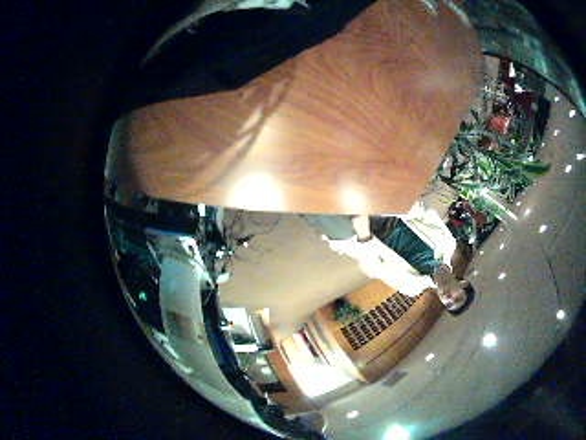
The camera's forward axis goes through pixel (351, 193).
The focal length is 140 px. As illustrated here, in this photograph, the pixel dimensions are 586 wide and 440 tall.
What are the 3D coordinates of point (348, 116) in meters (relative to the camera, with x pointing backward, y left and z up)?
(-0.135, 0.003, 0.083)

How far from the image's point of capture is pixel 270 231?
108.7cm

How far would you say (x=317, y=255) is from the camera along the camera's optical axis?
1682 millimetres

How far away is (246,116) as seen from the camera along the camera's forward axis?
0.085m

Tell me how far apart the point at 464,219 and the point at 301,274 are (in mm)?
5847

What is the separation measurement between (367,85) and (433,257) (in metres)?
0.827

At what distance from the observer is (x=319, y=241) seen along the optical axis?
1.535 m

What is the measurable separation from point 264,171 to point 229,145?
0.135 ft

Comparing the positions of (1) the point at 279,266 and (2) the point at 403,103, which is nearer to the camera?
(2) the point at 403,103

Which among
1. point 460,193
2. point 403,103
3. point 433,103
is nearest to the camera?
point 403,103

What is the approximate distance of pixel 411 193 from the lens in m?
0.317

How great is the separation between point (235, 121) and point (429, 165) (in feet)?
1.154

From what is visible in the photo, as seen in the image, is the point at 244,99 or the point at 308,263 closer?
the point at 244,99

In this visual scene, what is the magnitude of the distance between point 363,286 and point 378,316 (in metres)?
1.112

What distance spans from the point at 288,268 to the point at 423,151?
1.878 m

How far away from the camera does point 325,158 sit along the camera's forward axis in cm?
15.0

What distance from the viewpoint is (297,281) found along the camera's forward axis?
1793mm

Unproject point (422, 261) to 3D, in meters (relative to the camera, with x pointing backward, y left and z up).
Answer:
(-0.659, -0.388, -0.372)

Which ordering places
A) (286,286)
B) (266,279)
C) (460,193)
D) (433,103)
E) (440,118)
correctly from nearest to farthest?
(433,103)
(440,118)
(460,193)
(266,279)
(286,286)

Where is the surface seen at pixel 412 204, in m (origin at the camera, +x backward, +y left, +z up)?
(-0.364, -0.171, -0.030)

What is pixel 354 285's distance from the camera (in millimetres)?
3523

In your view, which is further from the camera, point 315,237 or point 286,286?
point 286,286

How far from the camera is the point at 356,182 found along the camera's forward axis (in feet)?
0.645
